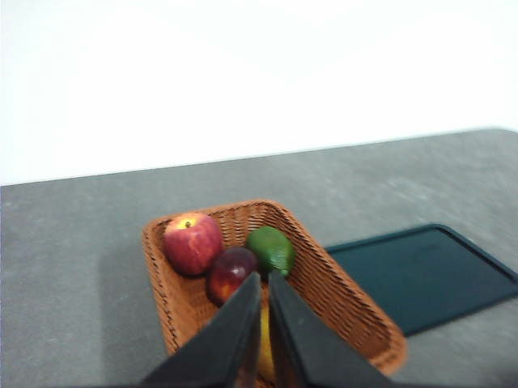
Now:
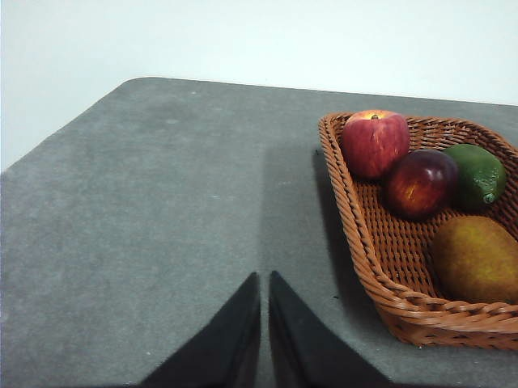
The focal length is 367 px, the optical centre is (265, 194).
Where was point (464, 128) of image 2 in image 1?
[263, 206]
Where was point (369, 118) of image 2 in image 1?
[183, 226]
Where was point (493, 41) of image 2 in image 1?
[279, 107]
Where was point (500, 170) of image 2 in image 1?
[287, 248]
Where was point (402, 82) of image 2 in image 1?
[218, 149]
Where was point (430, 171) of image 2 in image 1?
[234, 270]
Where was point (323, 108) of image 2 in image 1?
[151, 191]
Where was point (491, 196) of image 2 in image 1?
[285, 271]
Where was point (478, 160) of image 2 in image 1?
[271, 244]
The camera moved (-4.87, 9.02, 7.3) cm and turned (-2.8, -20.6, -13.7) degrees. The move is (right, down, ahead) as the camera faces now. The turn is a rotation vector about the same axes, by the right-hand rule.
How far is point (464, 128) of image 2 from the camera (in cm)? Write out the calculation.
Same point in image 1: (263, 206)
Lens distortion: small
Without the rotation = (263, 206) rotated by (2.8, 20.6, 13.7) degrees = (398, 204)
Shift in y = 204 − 128 = 76 px
Pixels from centre = 204 − 194 = 10 px
Depth = (focal length × move down − pixels from centre × move ahead) ÷ shift = (367 × 9.02 − 10 × 7.3) ÷ 76 = (3310.34 − 73) ÷ 76 = 3237.34 ÷ 76 = 42.6 cm
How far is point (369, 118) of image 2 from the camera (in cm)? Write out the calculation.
Same point in image 1: (183, 226)
Lens distortion: small
Without the rotation = (183, 226) rotated by (2.8, 20.6, 13.7) degrees = (312, 203)
Shift in y = 203 − 118 = 85 px
Pixels from centre = 203 − 194 = 9 px
Depth = (focal length × move down − pixels from centre × move ahead) ÷ shift = (367 × 9.02 − 9 × 7.3) ÷ 85 = (3310.34 − 65.7) ÷ 85 = 3244.64 ÷ 85 = 38.2 cm
